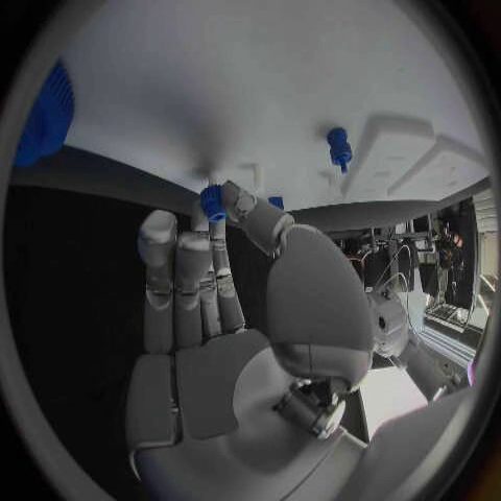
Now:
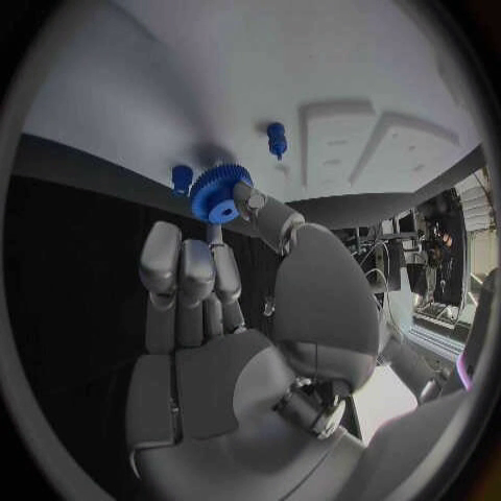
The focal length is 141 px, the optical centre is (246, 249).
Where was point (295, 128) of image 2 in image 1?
[357, 138]
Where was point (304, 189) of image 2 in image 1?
[343, 195]
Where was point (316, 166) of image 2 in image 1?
[365, 177]
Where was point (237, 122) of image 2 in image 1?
[298, 122]
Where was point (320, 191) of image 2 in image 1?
[357, 198]
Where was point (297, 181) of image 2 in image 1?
[338, 187]
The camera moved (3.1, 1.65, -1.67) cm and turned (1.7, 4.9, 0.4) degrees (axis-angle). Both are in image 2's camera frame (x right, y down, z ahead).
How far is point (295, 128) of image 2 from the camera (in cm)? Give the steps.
In image 1: (357, 138)
Lens distortion: too large to triangulate
Estimated depth ≈ 9.2 cm
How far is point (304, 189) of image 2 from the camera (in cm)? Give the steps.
In image 1: (343, 195)
Lens distortion: too large to triangulate
Estimated depth ≈ 19.7 cm
